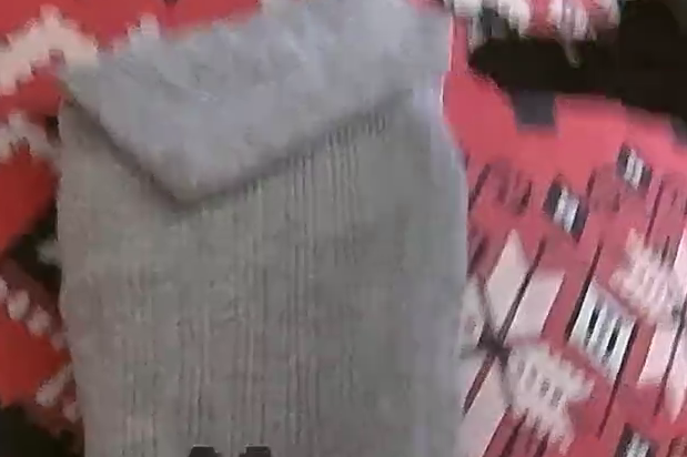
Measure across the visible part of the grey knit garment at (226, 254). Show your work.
Actual size ≈ 11.2 cm
Endpoints: (59, 251), (463, 260)
Size in the image = sqrt((463 - 59)^2 + (260 - 251)^2) = 404 px
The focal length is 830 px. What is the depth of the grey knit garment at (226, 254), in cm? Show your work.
Depth = focal length * actual size / size in the image = 830 * 11.2 / 404 = 23.0 cm
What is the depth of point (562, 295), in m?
0.307
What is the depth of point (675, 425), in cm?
31.5
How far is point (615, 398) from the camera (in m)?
0.303
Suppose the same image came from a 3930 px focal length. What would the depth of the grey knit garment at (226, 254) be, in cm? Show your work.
Depth = focal length * actual size / size in the image = 3930 * 11.2 / 404 = 109.0 cm
